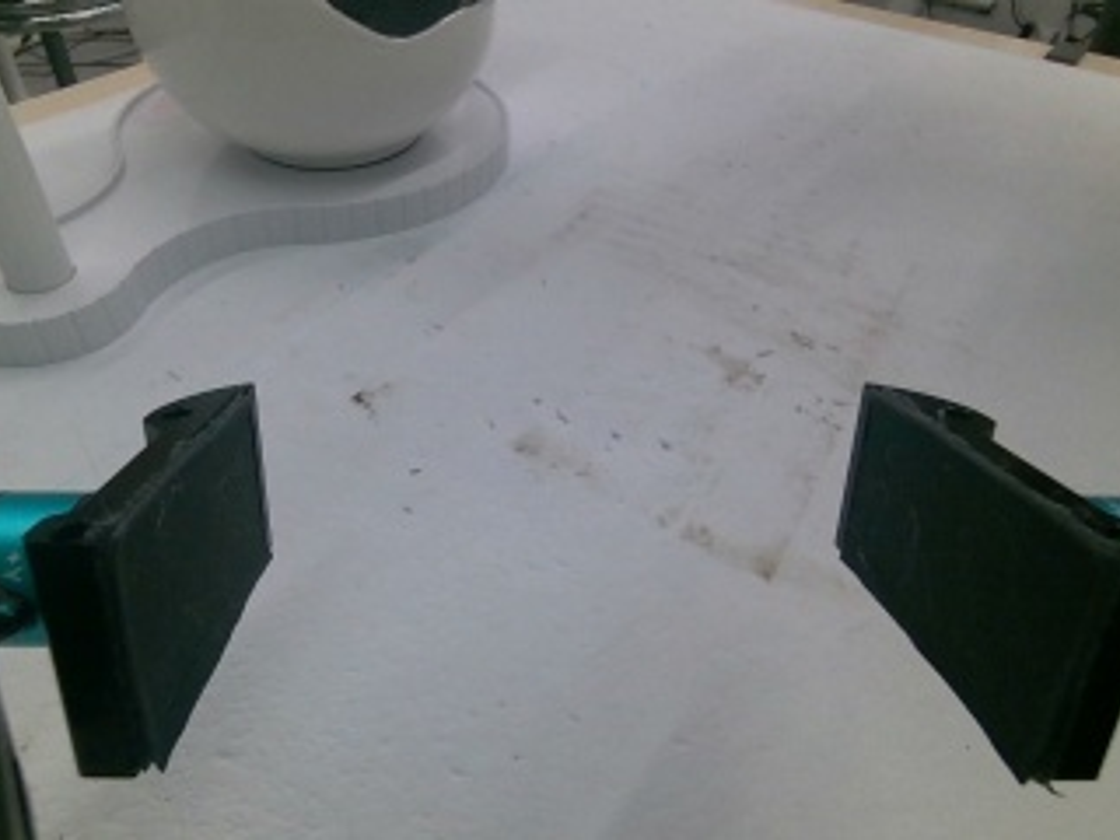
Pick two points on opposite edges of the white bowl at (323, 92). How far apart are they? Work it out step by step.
Physical size ≈ 10.8 cm
Opposite edges: (166, 84), (467, 84)
Size in pixels = 467 - 166 = 301 px
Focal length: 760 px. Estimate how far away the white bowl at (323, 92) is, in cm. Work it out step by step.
Distance = focal length × physical size / size in pixels = 760 × 10.8 / 301 = 27.3 cm
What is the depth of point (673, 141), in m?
0.359
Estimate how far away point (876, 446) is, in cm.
10.1
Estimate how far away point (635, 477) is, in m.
0.205
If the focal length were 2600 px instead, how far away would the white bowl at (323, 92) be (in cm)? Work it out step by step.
Distance = focal length × physical size / size in pixels = 2600 × 10.8 / 301 = 93.3 cm
